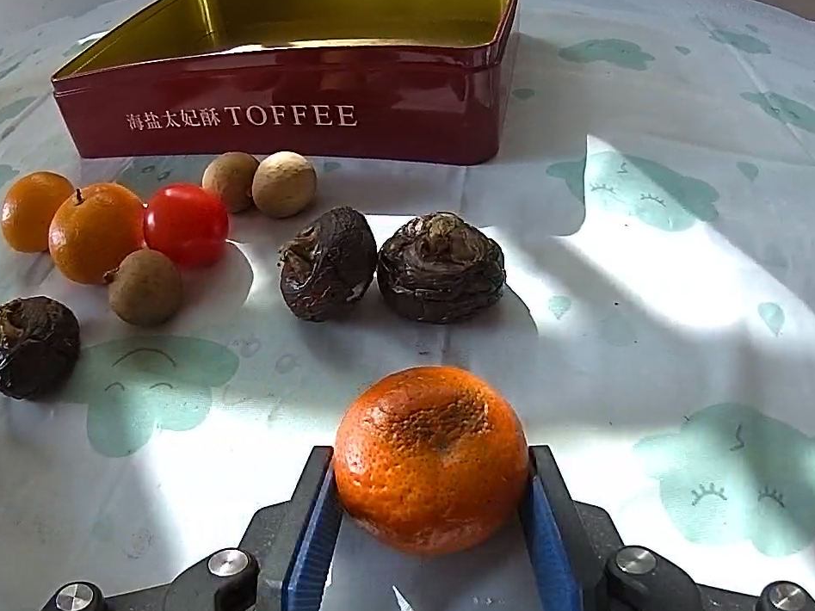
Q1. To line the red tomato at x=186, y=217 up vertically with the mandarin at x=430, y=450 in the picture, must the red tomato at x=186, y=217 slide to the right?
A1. Yes.

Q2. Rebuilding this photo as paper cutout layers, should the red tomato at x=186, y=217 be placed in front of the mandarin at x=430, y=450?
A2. No.

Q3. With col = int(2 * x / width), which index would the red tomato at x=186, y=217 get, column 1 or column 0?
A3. Column 0.

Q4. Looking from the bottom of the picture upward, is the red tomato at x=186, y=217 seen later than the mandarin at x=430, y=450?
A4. Yes.

